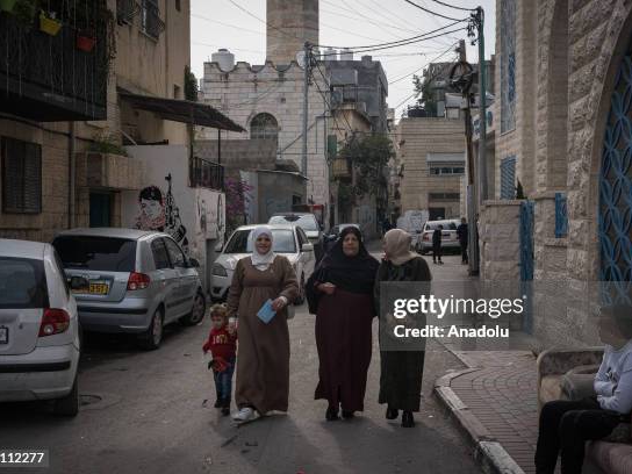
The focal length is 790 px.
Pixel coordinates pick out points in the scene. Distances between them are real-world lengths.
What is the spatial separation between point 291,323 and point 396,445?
25.1ft

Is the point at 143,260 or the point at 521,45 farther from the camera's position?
the point at 521,45

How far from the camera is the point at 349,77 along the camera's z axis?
61.2 m

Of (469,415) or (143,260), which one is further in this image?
(143,260)

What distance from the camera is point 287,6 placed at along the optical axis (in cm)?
5641

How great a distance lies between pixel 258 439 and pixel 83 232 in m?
5.59

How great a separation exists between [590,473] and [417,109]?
57410mm

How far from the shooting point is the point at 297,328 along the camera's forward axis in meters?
13.5

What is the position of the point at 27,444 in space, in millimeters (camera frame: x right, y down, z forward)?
(-2334, 1677, 6363)

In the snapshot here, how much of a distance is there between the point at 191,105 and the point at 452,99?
1049cm

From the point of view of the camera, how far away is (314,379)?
924 centimetres

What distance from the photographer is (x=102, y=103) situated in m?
13.5

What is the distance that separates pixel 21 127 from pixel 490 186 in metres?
18.6

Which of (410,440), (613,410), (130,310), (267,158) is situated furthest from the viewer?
(267,158)

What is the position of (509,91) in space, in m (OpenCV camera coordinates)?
(4.64, -3.49, 18.86)

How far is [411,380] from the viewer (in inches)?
276

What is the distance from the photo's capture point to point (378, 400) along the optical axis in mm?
7723

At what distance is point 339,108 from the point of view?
53031 mm

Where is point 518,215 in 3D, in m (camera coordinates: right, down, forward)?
(3.16, -0.34, 12.28)

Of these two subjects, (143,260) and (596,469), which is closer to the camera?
(596,469)

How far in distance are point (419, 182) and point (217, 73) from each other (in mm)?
17947

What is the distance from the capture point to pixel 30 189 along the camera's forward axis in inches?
534

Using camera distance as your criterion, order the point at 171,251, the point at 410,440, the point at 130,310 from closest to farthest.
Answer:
the point at 410,440 < the point at 130,310 < the point at 171,251
